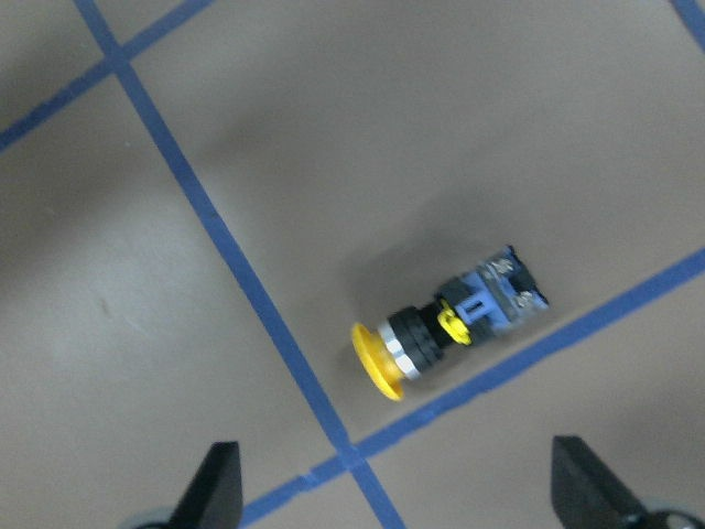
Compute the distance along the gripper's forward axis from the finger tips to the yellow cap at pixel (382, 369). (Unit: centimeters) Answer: about 9.8 centimeters
